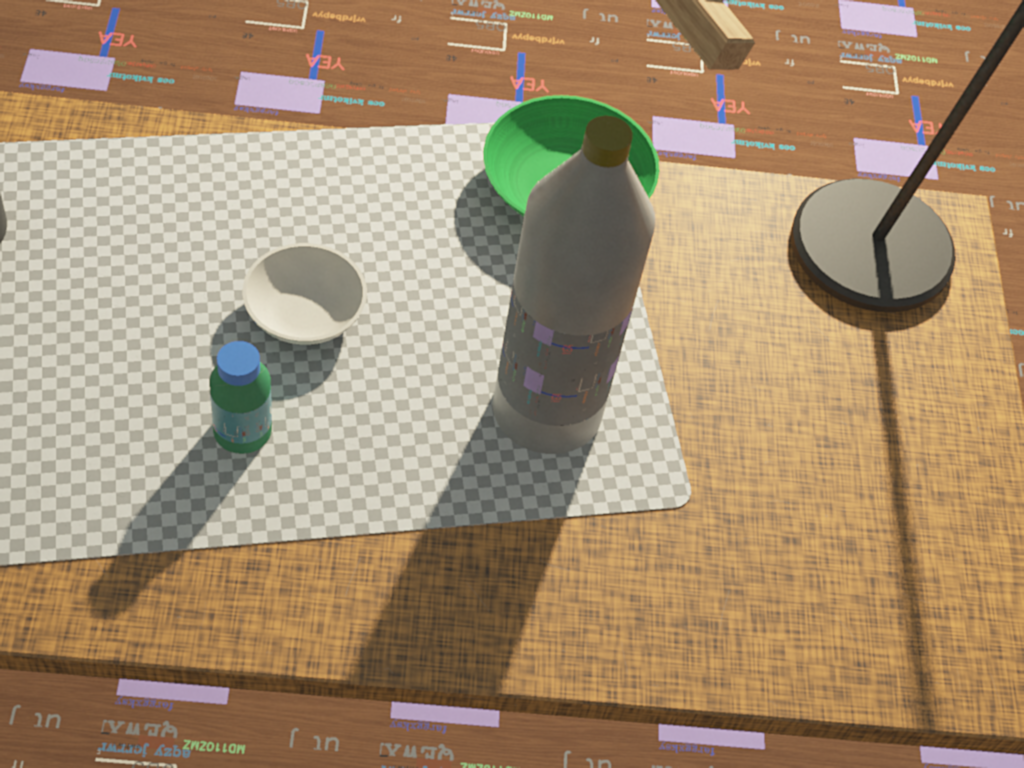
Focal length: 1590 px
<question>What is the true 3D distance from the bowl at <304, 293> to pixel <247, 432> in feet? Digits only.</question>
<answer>0.5</answer>
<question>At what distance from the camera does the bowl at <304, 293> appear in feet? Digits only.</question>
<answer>4.2</answer>
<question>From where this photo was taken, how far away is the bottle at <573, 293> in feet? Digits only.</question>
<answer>3.5</answer>
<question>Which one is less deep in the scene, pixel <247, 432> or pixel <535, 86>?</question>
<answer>pixel <247, 432></answer>
